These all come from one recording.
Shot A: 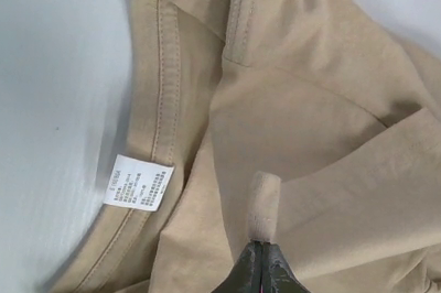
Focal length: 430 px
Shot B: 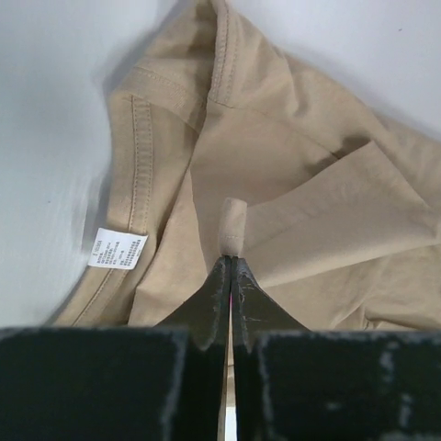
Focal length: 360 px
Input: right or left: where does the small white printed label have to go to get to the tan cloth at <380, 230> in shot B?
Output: right
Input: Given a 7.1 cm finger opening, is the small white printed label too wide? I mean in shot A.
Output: no
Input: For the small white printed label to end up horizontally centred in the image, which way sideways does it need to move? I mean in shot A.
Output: right
